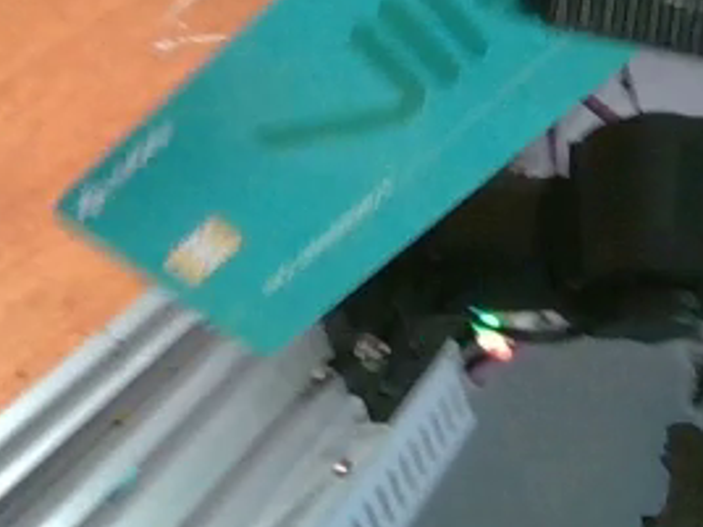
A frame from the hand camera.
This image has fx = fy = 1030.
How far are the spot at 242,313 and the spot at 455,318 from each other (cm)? 33.7cm.
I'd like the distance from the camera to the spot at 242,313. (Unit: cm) 16.7cm.
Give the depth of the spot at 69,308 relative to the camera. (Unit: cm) 33.2cm.
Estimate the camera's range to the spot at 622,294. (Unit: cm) 43.2cm.
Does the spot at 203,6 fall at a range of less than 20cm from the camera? No.
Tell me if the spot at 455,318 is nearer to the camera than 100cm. Yes.
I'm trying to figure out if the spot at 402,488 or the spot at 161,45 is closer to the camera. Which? The spot at 161,45.
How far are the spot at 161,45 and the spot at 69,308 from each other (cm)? 10.7cm.
